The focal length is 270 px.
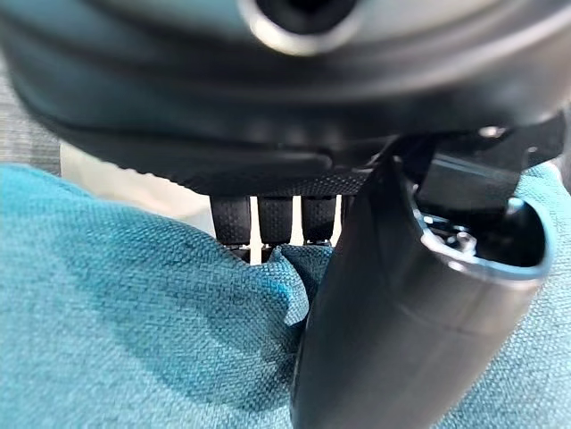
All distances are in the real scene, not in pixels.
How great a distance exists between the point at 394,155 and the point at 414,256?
2.7cm

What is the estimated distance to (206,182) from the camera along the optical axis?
9.0cm

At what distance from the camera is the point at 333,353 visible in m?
0.094

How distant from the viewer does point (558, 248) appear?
10.5 centimetres

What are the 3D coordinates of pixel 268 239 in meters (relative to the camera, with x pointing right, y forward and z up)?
(-0.016, 0.139, -0.008)

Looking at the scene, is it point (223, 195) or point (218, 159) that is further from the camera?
point (223, 195)

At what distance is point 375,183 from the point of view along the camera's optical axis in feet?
0.246

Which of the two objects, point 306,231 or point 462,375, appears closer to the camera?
point 462,375

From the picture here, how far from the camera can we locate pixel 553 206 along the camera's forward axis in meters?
0.119

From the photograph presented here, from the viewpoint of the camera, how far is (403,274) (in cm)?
6.9

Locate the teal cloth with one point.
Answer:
(134, 340)

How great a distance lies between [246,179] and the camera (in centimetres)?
8.8

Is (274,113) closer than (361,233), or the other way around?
(274,113)

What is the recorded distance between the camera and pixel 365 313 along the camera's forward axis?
0.081 meters

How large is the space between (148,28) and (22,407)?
0.136 m

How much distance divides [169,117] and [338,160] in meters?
0.045

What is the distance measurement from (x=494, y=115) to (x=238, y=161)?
59 mm

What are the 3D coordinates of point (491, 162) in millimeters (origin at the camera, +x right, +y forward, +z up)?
(47, 66, 15)
